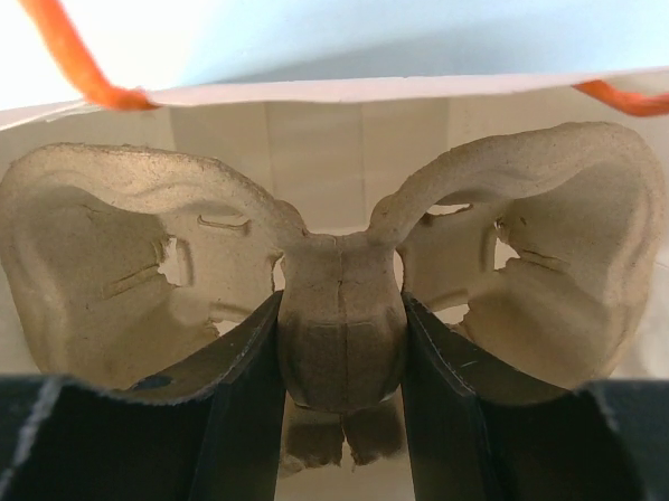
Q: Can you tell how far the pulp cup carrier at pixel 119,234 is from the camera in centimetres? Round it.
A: 15cm.
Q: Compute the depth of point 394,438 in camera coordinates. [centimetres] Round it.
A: 12cm.
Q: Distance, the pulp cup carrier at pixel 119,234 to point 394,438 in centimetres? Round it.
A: 11cm.
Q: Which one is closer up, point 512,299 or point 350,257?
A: Point 350,257.
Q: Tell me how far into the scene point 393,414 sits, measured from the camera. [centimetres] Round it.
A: 13cm.
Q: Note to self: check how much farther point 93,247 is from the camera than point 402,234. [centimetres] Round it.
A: 3cm.
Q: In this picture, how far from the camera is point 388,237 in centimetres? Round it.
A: 11cm.
